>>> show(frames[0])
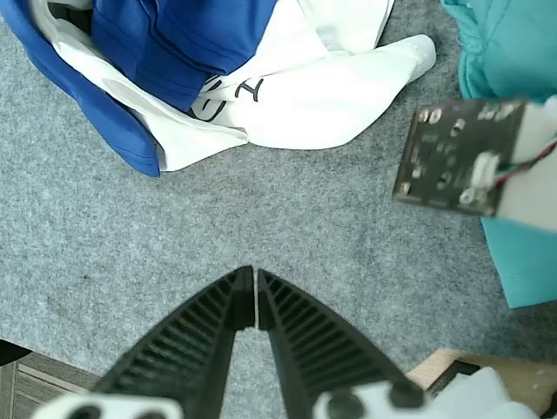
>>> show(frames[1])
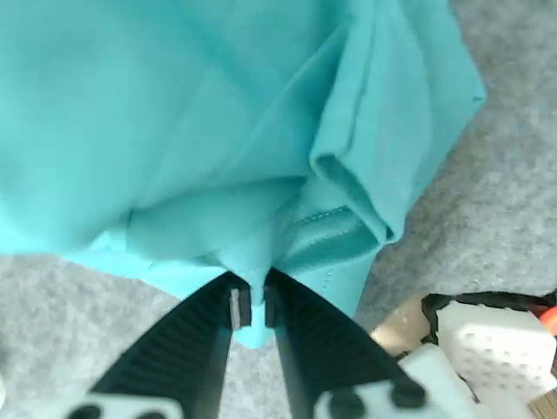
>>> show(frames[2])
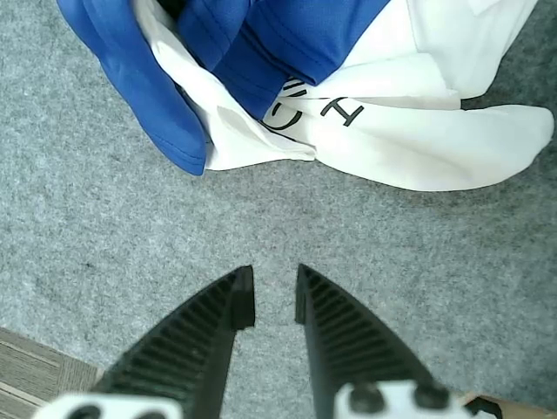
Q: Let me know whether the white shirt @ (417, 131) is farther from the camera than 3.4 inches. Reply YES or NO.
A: YES
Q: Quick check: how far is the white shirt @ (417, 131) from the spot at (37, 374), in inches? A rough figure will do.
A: Around 55 inches, point to point.
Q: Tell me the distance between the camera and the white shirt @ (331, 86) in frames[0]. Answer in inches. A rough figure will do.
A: It's 8 inches away.
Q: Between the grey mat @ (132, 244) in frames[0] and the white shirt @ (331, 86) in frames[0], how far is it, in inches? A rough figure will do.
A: About 8 inches apart.
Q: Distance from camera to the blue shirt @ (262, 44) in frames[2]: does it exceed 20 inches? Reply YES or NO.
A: NO
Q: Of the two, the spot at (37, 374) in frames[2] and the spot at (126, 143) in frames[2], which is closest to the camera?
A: The nearer one is the spot at (126, 143) in frames[2].
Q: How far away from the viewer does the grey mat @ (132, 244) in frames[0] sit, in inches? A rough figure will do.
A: 12 inches or so.
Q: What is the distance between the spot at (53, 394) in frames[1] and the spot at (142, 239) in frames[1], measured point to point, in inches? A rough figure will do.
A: The distance is about 4 inches.
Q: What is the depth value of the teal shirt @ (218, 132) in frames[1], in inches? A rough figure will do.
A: It's roughly 5 inches from the lens.
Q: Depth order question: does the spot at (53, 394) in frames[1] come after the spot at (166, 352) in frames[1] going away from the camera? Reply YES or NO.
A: YES
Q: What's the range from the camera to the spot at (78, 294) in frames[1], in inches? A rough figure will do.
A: I'd say 6 inches.
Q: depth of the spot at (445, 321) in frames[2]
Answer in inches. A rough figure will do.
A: I'd estimate 10 inches.
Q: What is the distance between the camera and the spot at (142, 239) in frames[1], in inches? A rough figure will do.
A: It's about 5 inches away.
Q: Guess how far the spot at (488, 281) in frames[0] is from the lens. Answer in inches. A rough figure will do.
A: Looks like 9 inches.
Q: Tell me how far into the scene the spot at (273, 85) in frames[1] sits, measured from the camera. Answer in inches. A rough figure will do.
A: About 5 inches from the camera.
